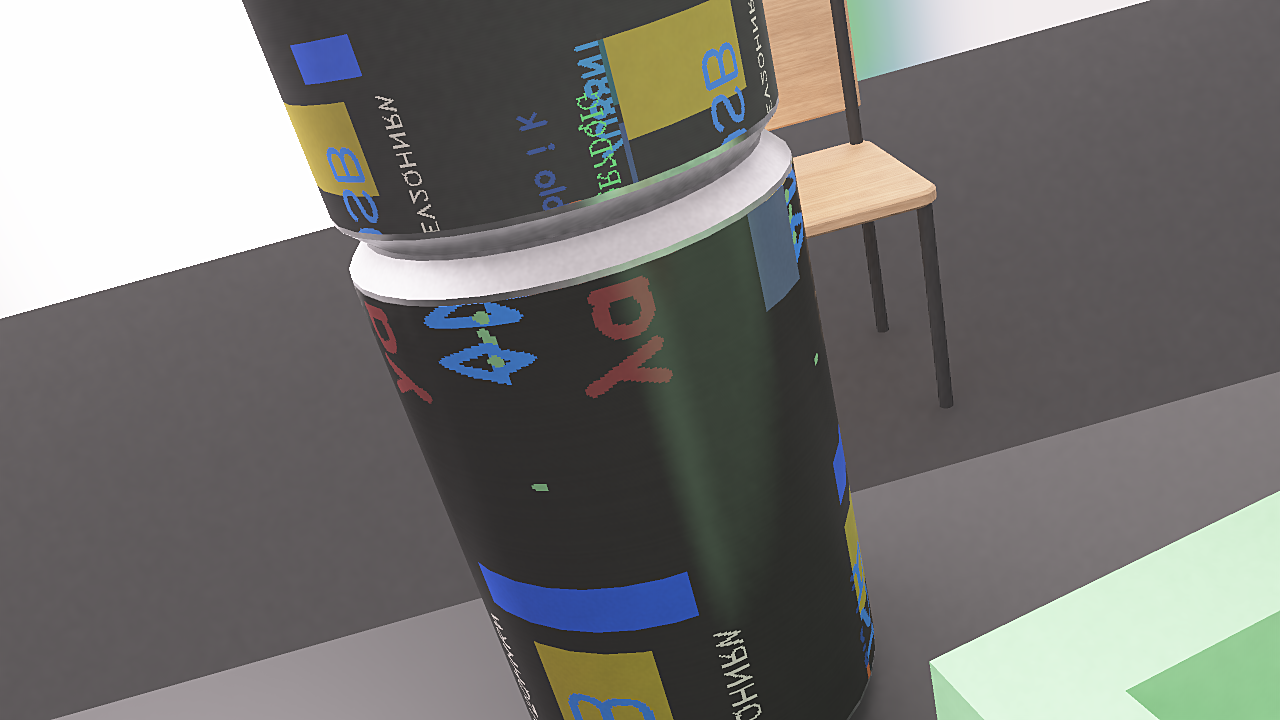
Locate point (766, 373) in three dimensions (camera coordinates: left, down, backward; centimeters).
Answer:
(-1.9, 0.2, -14.1)

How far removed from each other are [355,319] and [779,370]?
3227 mm

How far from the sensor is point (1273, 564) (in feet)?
0.308

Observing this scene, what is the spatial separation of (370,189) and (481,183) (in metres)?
0.017

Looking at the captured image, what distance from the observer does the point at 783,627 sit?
157 millimetres

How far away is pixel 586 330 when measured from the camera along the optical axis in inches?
4.98

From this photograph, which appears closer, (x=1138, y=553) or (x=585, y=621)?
(x=585, y=621)

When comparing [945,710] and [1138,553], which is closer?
[945,710]

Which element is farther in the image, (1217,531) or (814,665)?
(814,665)

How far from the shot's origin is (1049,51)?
161.81 inches

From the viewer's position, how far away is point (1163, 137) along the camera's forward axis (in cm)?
290.2

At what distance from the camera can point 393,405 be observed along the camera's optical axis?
8.312 feet

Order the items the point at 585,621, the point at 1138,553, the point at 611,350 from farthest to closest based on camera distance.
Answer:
the point at 1138,553, the point at 585,621, the point at 611,350

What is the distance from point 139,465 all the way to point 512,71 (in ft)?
9.310

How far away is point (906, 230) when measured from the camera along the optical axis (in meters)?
2.744

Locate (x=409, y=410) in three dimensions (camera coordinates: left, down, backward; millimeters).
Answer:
(37, 8, -152)

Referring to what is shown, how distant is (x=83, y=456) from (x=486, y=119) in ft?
10.105

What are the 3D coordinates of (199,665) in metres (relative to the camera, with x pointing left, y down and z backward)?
(0.812, 0.563, -1.743)

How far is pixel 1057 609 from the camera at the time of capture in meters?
0.096

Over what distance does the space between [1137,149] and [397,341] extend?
3.198 metres

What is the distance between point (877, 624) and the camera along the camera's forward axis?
20.1cm

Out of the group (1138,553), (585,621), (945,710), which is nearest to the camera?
(945,710)

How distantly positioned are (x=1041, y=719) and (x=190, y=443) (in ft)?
9.394
